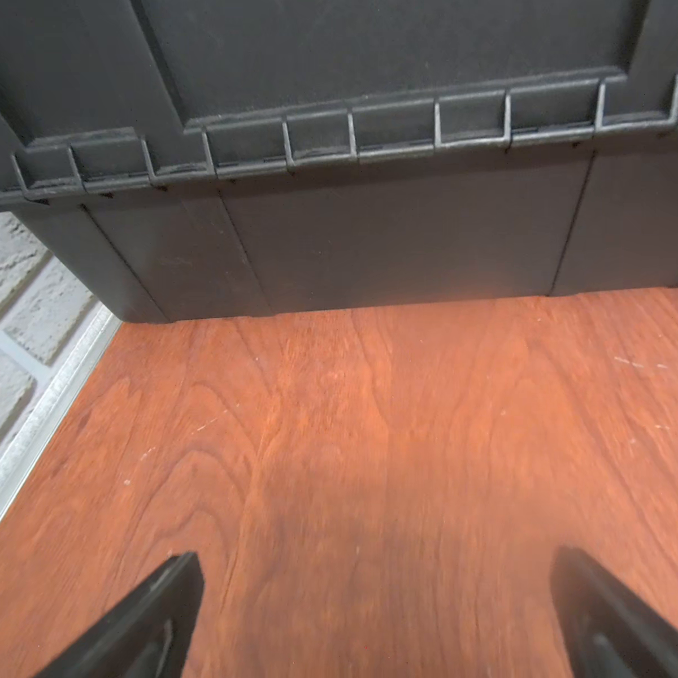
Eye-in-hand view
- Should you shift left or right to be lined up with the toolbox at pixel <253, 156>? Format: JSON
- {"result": "left"}
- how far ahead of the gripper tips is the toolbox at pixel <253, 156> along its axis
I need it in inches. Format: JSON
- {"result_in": 4.4}
